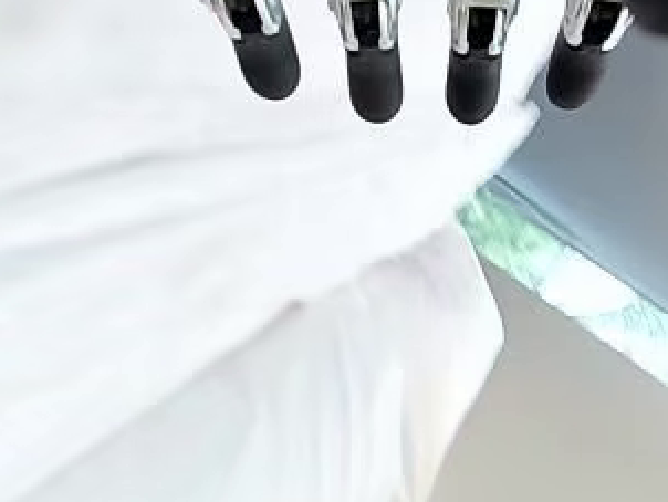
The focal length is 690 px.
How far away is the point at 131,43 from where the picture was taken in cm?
29.5

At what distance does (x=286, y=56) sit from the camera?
0.551 ft

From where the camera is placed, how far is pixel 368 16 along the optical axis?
15.3cm

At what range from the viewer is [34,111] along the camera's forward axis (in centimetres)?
28.0

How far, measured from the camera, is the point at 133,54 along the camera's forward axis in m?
0.300

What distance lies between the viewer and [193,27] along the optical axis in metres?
0.316

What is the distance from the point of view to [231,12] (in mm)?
148

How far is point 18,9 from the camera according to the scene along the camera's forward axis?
0.250 metres

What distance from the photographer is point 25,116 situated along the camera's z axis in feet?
0.913
